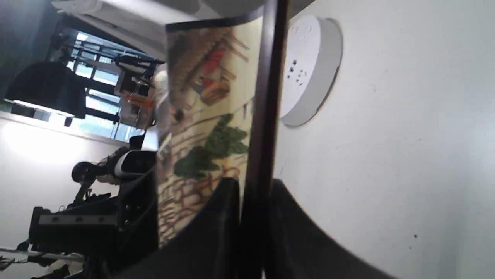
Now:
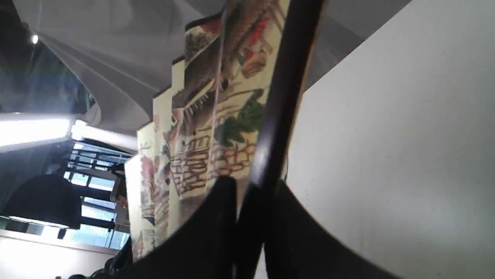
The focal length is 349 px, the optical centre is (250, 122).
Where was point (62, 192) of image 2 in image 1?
[65, 82]
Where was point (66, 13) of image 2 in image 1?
out of view
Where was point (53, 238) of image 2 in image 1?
[60, 126]
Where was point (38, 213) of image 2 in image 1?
[42, 100]
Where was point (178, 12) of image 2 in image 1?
out of view
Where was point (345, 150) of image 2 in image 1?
[466, 27]
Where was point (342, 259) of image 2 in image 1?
on the gripper
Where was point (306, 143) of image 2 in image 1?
[381, 24]
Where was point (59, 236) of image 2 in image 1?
[66, 124]
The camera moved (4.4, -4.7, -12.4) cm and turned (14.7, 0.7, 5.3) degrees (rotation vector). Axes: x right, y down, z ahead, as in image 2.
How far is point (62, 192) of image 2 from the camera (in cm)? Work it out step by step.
Match in image 1: (65, 82)
Lens distortion: small
With the camera's turn undone = (65, 82) rotated by (-14.7, -0.7, -5.3) degrees = (59, 190)
Parallax in x = 59 - 62 = -3 px, too small to triangulate
Depth ≈ 396.3 cm
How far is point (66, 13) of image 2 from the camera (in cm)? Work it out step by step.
Match in image 1: out of view, so can't triangulate
Depth ≈ 178.9 cm
